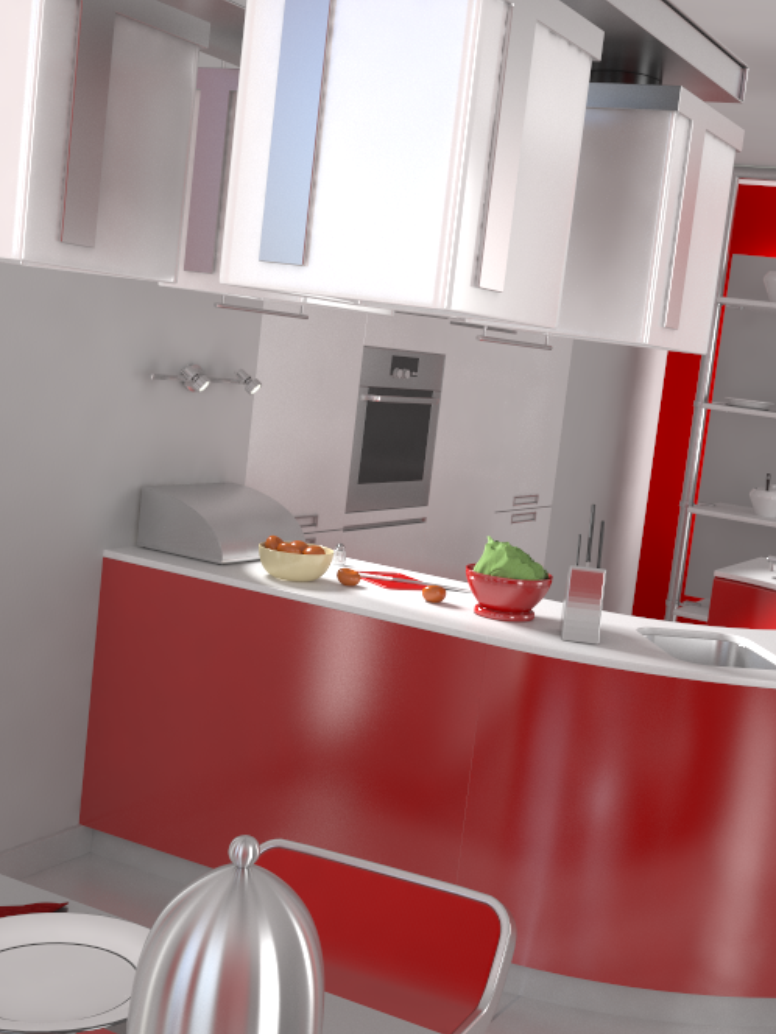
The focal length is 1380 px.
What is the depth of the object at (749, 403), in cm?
671.0
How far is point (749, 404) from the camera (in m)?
6.70
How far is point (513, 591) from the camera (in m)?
3.54
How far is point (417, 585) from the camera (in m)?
3.88
